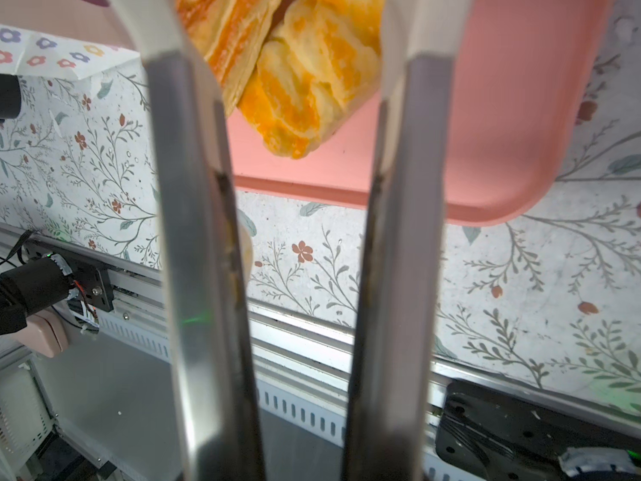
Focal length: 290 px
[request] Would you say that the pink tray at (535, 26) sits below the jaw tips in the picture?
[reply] no
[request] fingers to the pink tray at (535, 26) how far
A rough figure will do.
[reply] 0.18 m
